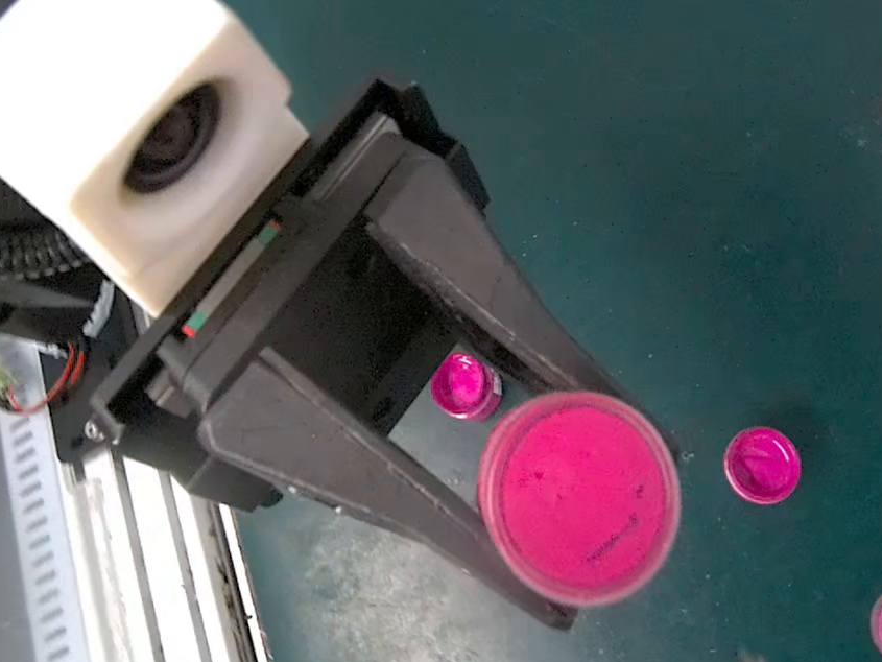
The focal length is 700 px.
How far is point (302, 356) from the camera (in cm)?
15.8
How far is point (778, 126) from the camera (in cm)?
38.7
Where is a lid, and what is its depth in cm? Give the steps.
Position in the image: (578, 495)
Opposite edges: (491, 542), (669, 453)
Apparent size = sqrt((669 - 491)**2 + (542 - 453)**2) = 199 px
Physical size ~ 3.3 cm
Depth = focal length * physical size / apparent size = 700 * 3.3 / 199 = 11.6 cm
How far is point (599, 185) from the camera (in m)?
0.408
